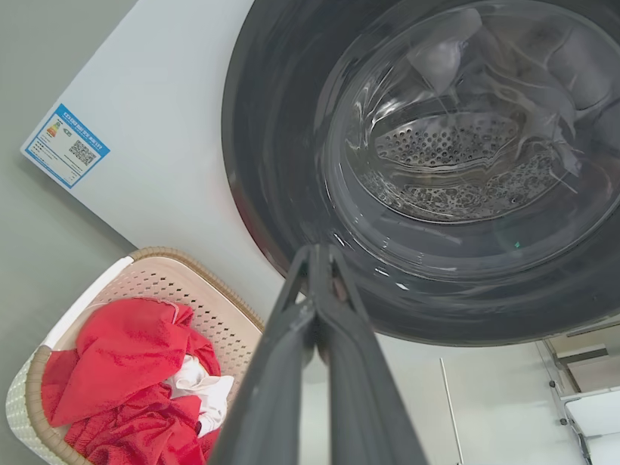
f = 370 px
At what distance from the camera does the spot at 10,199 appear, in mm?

Depth: 463 millimeters.

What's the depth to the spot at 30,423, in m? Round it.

The spot at 30,423 sits about 0.29 meters away.

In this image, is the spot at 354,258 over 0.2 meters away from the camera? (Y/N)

Y.

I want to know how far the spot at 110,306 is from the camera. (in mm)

That's 462 millimeters.

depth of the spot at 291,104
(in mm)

That's 347 millimeters.

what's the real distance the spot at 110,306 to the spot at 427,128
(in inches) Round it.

The distance is about 17 inches.

